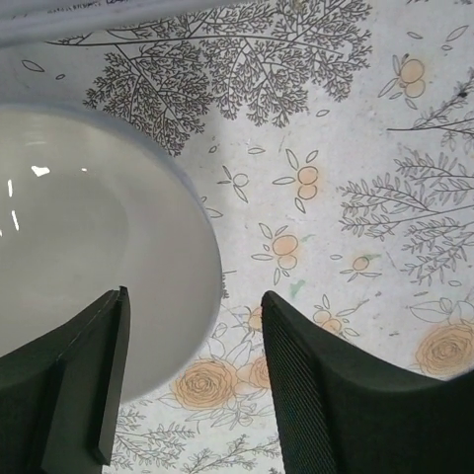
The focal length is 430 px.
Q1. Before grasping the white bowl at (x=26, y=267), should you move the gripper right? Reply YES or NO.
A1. NO.

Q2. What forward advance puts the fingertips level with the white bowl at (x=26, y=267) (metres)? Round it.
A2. The white bowl at (x=26, y=267) is 0.03 m ahead.

